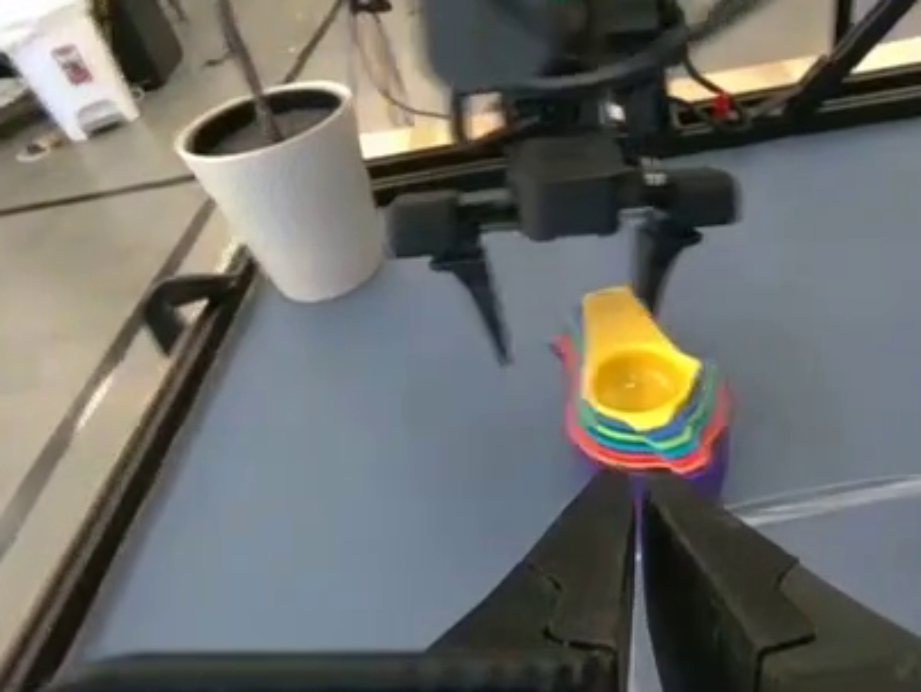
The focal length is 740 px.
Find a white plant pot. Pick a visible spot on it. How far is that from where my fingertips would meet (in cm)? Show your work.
Where the fingertips would meet: pixel (636, 498), depth ≈ 11.0 cm
White plant pot: pixel (289, 189), depth ≈ 52.5 cm
Ahead = object depth - fingertip depth = 52.5 - 11.0 = 41.5 cm
Right of the fingertips ≈ -20.8 cm
Down from the fingertips ≈ -14.7 cm
Distance = √(ahead² + right² + down²) = √(41.5² + (-20.8)² + (-14.7)²) = 48.7 cm
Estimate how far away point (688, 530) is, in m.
0.082
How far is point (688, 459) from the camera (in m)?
0.359
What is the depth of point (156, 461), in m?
0.486
